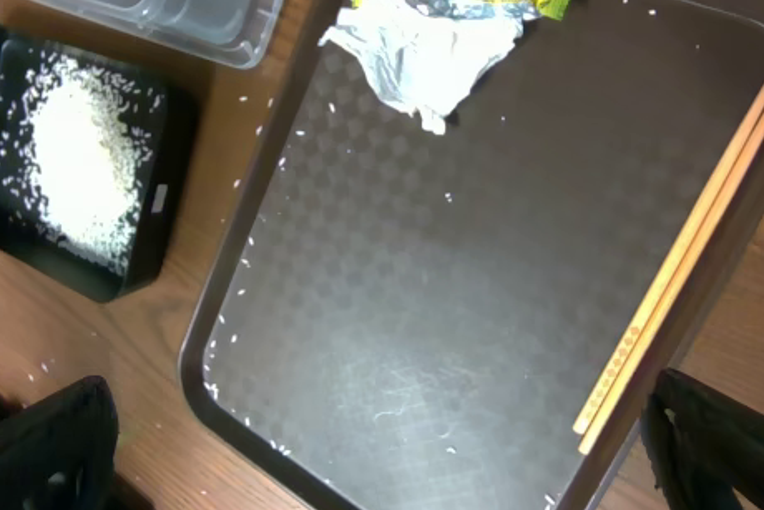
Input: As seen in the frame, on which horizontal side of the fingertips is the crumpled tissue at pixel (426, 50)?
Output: Right
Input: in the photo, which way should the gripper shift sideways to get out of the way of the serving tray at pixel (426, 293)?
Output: Left
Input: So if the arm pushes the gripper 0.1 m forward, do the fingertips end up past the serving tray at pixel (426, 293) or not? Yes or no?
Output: No
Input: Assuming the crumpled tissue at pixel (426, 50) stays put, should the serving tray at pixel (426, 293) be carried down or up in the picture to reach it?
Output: Up
